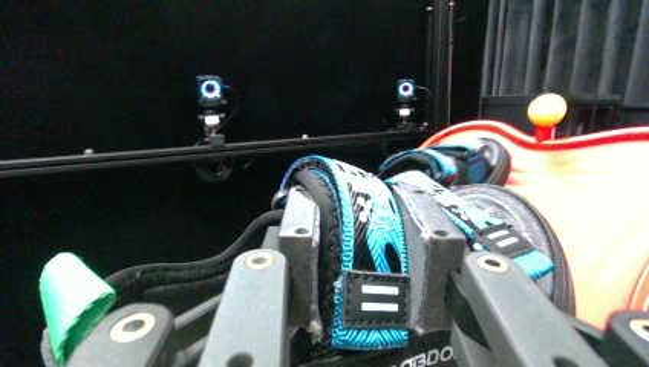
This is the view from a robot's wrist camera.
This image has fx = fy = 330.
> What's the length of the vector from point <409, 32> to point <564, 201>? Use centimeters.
Approx. 135.5 cm
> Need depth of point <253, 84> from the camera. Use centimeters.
Approx. 118.8 cm
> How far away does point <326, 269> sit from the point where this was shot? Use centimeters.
Approx. 8.9 cm
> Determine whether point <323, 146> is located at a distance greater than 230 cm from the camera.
No
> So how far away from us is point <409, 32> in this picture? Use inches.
Approx. 57.0 in
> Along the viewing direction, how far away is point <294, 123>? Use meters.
Approx. 1.288 m
